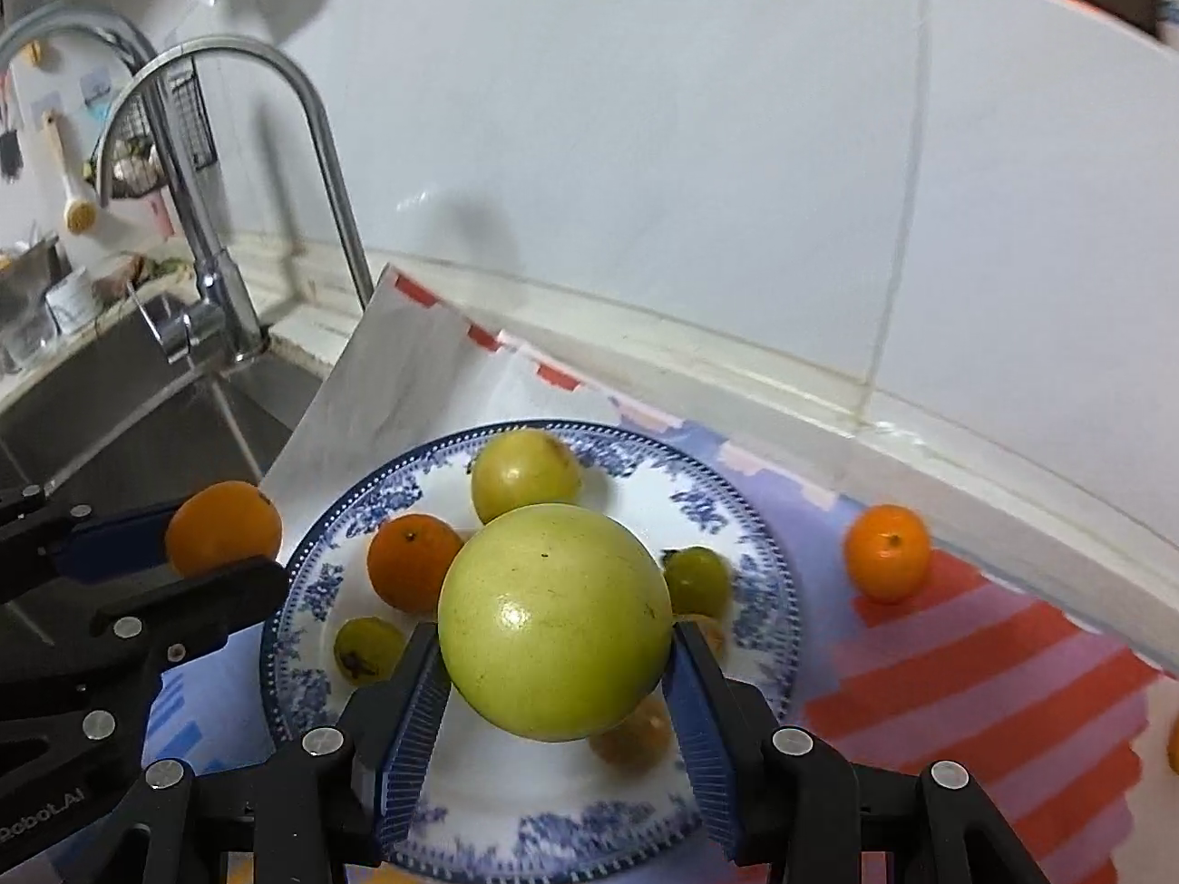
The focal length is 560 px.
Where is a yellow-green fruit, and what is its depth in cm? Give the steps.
Position in the image: (525, 470)
Opposite edges: (471, 483), (576, 459)
Size in pixels = √((576 − 471)² + (483 − 459)²) = 108 px
True size ≈ 4.5 cm
Distance from the camera = focal length × true size ÷ size in pixels = 560 × 4.5 ÷ 108 = 23.3 cm
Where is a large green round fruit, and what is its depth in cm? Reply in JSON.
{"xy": [555, 619], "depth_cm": 9.7}
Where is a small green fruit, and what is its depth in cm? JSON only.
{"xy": [368, 649], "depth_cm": 19.1}
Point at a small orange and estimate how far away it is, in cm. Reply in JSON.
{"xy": [413, 559], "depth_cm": 21.2}
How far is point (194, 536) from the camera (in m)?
0.131
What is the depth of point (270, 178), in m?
0.434
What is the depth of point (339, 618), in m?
0.225
